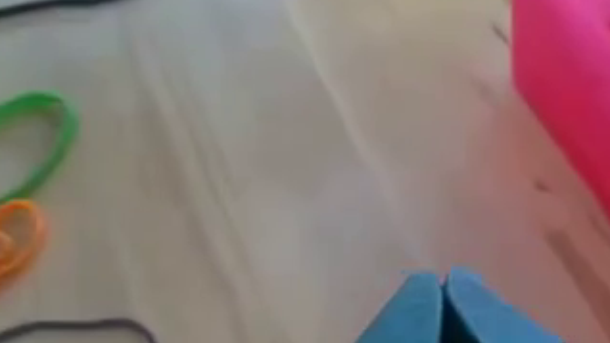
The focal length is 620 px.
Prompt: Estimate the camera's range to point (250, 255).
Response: 21.3 centimetres

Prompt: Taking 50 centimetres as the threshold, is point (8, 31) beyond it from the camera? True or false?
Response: false

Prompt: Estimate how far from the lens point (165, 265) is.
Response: 21.5 centimetres

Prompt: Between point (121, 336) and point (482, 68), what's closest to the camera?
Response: point (121, 336)

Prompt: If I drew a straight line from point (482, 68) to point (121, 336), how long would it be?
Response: 16.3 centimetres

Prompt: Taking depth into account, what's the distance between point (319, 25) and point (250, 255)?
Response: 10.7 centimetres

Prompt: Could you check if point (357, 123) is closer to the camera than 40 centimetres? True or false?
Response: true

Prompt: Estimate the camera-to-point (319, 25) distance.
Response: 26.6 centimetres

